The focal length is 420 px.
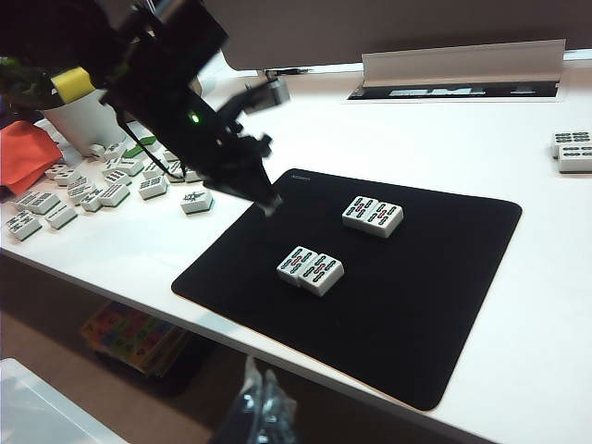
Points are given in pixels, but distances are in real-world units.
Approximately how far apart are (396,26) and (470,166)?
1.348 feet

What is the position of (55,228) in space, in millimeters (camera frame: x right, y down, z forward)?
(-444, 13, 762)

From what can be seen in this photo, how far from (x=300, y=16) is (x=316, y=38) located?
2.32 inches

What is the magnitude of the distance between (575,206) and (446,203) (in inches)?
5.56

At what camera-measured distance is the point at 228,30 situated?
3.497 ft

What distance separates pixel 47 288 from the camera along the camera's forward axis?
199.8 cm

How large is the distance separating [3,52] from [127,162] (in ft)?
1.808

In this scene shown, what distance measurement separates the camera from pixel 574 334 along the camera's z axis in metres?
0.374

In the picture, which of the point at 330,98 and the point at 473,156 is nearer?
the point at 473,156

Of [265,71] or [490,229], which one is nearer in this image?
[490,229]

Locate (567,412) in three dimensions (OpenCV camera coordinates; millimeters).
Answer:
(208, 150, 328)

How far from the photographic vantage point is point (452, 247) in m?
0.486

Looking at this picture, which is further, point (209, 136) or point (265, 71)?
point (265, 71)

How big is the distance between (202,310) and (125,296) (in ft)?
0.436

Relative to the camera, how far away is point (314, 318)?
1.506 ft

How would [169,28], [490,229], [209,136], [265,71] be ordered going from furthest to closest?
1. [265,71]
2. [490,229]
3. [209,136]
4. [169,28]

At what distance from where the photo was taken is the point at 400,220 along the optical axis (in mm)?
535

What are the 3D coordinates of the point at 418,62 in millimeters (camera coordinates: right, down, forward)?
(233, -315, 840)

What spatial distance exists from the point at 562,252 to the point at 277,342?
1.036 feet

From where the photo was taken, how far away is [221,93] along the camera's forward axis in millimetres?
1107

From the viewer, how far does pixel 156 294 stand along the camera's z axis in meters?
0.562

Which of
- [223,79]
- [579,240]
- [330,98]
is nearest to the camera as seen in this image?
[579,240]

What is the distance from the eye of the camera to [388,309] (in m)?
0.443
